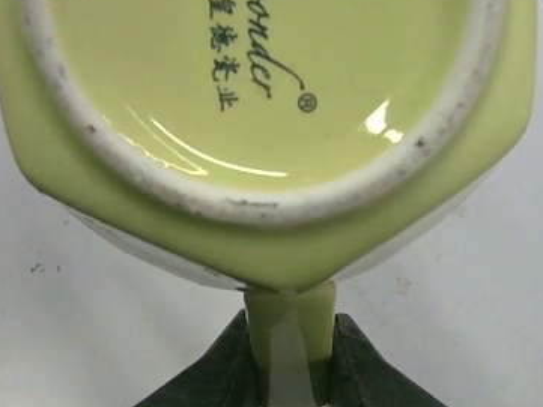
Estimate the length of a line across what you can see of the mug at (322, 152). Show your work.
Physical size: about 7.1 cm
Edge pixels: (14, 152), (506, 152)
Apparent size = 506 - 14 = 492 px
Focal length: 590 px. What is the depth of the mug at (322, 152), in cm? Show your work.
Depth = focal length * physical size / apparent size = 590 * 7.1 / 492 = 8.5 cm
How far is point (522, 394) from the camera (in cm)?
45.5
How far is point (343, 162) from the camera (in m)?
0.084
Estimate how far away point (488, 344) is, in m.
0.468
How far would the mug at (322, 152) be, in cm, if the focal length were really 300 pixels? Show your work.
Depth = focal length * physical size / apparent size = 300 * 7.1 / 492 = 4.3 cm
